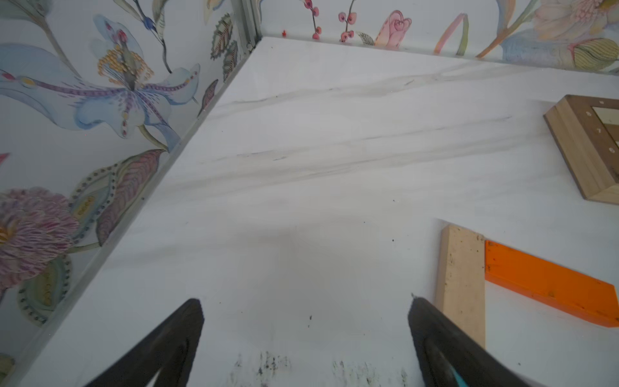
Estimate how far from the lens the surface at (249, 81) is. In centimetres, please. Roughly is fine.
about 34 centimetres
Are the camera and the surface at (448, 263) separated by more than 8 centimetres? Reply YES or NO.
YES
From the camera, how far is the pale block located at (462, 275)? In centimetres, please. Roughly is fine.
about 17 centimetres
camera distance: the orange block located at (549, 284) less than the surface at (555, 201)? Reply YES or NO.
YES
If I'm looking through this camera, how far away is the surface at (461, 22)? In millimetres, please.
about 361 millimetres
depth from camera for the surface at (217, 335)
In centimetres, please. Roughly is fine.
about 17 centimetres
